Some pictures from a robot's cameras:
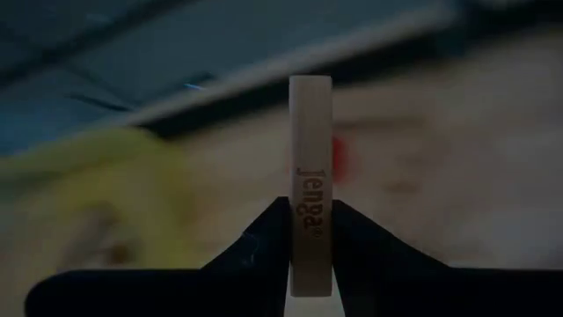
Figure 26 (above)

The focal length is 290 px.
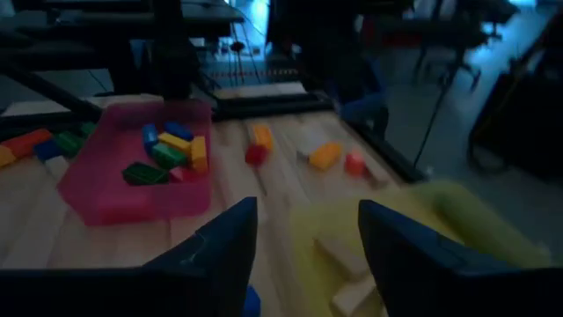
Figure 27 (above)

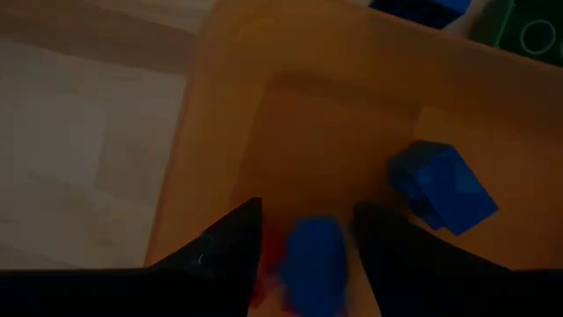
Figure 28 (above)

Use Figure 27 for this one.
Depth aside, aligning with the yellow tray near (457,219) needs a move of 24 centimetres to the right and 17 centimetres down.
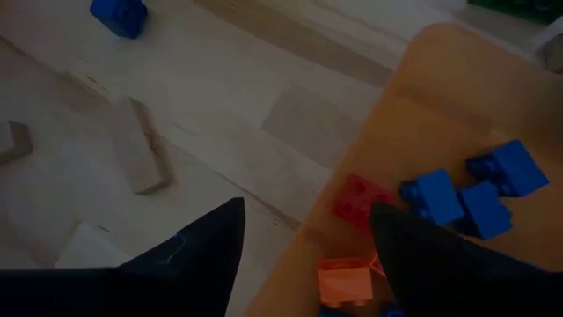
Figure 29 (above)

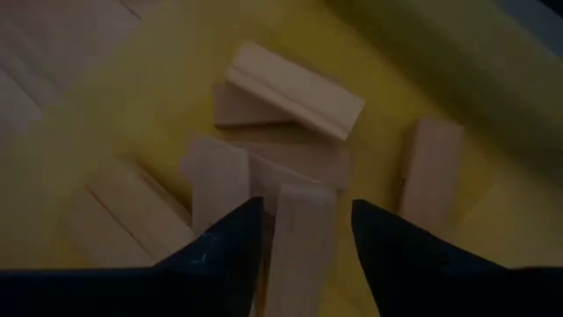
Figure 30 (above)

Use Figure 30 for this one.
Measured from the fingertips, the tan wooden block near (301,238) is 4 centimetres away.
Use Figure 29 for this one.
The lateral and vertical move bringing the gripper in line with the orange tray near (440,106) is 11 centimetres to the right and 2 centimetres up.
